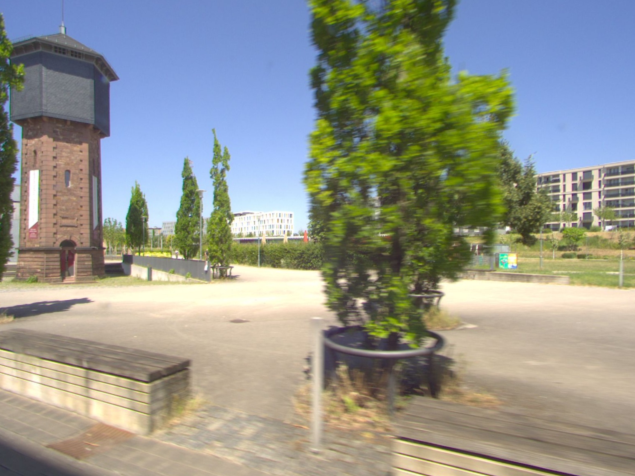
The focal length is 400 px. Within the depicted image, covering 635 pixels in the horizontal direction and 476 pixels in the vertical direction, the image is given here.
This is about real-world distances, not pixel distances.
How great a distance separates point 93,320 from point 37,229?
27626mm

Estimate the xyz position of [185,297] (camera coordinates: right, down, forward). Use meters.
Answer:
(-4.42, 1.90, 13.29)

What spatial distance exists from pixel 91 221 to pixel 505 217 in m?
34.9

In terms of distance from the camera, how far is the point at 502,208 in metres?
3.46

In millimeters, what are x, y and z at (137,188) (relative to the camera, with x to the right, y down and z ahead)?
(-19345, -5109, 42617)

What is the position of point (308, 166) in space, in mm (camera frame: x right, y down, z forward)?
(-84, -635, 3708)

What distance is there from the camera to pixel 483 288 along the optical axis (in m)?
15.0

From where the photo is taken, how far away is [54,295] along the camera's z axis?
13056 mm

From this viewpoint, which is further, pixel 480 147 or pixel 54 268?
pixel 54 268

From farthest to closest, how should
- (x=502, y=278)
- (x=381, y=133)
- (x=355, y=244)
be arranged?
(x=502, y=278)
(x=355, y=244)
(x=381, y=133)

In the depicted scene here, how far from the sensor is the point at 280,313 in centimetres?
1036

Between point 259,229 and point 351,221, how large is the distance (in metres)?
34.8

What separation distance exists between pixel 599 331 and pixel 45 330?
10.3 metres

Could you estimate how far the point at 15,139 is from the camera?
9168 mm

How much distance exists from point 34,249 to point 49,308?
25.1 meters

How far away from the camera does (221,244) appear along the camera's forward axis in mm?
20208

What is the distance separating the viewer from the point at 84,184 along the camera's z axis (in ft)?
104

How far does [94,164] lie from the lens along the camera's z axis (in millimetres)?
33297

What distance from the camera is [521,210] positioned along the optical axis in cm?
1979

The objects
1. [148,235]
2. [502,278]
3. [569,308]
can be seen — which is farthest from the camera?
[148,235]

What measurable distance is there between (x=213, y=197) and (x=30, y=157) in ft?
68.9

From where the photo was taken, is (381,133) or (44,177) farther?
(44,177)

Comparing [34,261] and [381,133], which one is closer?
[381,133]
